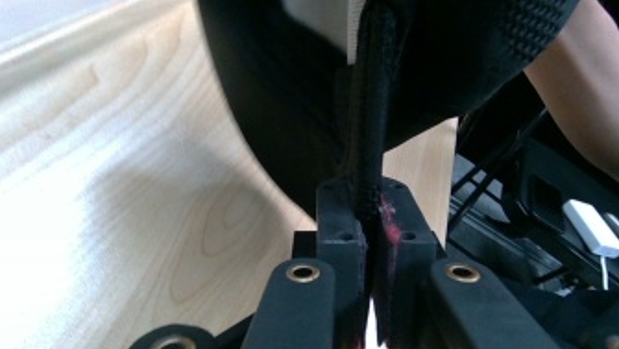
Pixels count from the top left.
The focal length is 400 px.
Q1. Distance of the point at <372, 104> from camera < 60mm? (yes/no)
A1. no

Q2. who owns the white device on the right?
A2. Can't tell who owns it from the photo.

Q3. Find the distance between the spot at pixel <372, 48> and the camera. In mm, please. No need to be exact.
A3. 78

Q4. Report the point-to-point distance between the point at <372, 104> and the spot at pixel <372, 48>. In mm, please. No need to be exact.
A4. 11

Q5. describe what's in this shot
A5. A dark gripper is closed on the edge of a black fabric item above a light wood-grain surface, with part of someone's arm and a small white device with a cable off to the right.

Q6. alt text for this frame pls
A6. Gripper jaws pinching a black fabric item over a pale wood tabletop.

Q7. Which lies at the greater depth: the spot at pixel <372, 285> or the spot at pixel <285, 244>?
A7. spot at pixel <285, 244>

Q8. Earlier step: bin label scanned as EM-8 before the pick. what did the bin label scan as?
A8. EM-8

